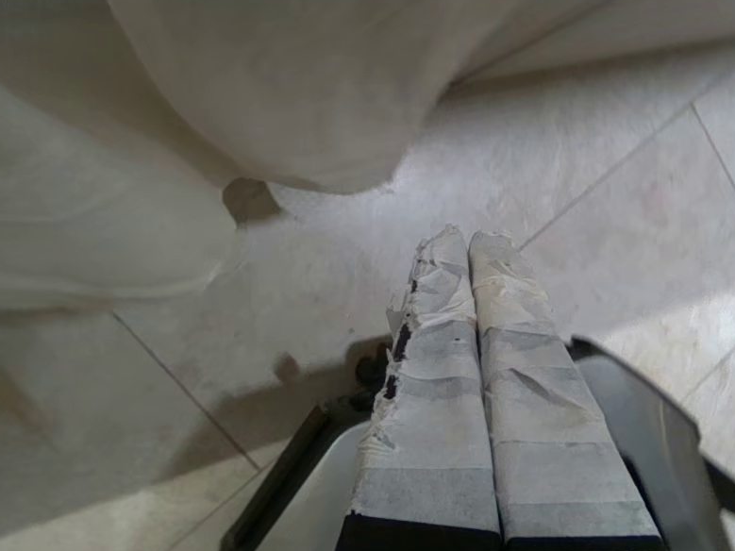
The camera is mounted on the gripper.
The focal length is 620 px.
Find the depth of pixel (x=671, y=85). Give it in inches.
Its depth is about 30.6 inches.
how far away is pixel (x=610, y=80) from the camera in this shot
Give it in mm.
The depth is 757 millimetres.
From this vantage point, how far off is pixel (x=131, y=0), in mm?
223 millimetres, roughly.
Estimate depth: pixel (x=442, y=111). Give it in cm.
That's 70.8 centimetres.
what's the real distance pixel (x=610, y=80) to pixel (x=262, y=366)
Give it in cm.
Close to 55.1 centimetres.
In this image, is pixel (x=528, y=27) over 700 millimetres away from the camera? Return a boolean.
false
